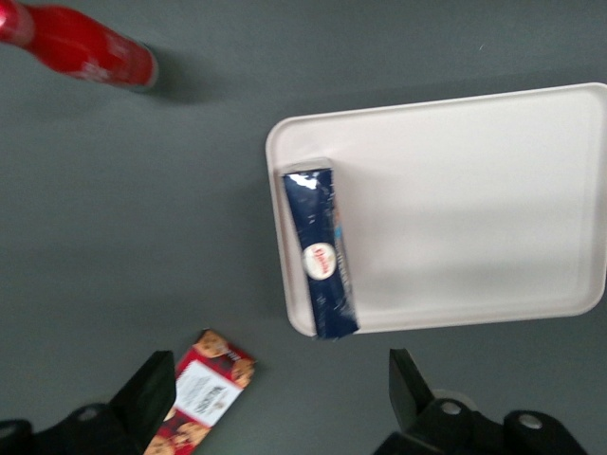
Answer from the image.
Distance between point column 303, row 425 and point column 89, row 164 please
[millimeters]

437 millimetres

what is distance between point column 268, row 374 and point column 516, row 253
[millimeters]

352 millimetres

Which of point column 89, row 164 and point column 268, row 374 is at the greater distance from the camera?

point column 268, row 374

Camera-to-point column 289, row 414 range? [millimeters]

506 millimetres

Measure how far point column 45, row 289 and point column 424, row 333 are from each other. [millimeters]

489 millimetres

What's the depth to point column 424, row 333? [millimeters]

474 millimetres

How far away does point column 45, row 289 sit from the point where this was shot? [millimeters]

467 millimetres

